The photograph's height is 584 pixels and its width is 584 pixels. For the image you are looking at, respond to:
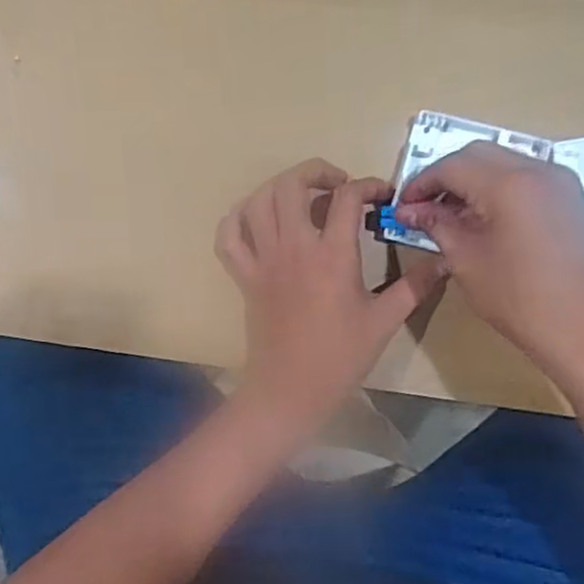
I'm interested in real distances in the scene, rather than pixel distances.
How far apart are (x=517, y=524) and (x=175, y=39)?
41.2cm

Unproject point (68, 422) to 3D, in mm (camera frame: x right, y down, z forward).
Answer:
(-164, 96, 454)

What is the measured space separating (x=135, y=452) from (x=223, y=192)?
20.0cm

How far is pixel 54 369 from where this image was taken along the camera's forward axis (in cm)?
46.4

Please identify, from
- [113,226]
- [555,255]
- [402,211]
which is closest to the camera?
[555,255]

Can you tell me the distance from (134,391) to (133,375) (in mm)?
12

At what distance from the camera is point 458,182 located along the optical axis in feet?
1.231

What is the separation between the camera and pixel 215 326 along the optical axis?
0.468m

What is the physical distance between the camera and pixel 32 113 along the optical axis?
1.529 ft

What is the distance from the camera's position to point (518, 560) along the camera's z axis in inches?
17.13

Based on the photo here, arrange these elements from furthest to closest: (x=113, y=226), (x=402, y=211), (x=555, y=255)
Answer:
(x=113, y=226) → (x=402, y=211) → (x=555, y=255)

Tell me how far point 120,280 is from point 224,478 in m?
0.187

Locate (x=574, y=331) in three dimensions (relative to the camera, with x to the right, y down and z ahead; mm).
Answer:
(139, 21, 350)

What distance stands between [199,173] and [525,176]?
22.4 centimetres

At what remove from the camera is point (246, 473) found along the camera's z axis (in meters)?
0.365

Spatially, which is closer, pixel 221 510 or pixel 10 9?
pixel 221 510

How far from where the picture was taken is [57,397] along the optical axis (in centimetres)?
45.9

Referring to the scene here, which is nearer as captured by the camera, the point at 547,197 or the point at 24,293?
the point at 547,197

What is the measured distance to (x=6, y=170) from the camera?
466 millimetres

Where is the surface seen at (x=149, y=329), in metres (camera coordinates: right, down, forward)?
(-0.107, 0.028, 0.473)

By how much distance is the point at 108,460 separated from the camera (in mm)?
447

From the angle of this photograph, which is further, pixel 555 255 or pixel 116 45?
pixel 116 45

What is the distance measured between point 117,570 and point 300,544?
135 millimetres
